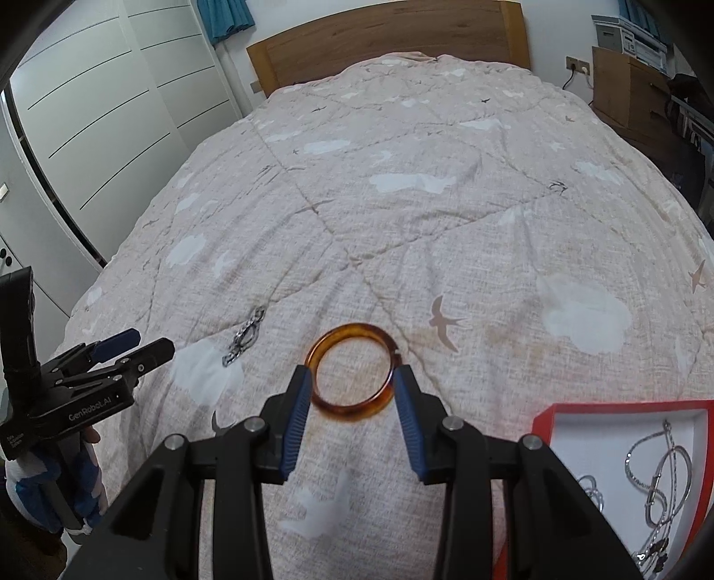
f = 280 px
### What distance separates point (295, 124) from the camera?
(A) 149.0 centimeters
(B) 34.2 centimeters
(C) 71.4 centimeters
C

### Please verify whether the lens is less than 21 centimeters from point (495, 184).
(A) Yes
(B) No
B

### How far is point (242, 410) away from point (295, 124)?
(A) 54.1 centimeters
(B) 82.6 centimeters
B

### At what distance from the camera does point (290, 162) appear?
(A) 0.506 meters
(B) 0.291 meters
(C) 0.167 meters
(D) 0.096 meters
A

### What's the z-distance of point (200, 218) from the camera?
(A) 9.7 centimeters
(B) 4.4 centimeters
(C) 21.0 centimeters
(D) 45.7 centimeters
D

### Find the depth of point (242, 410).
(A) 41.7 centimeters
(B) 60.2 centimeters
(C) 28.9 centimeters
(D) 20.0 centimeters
D

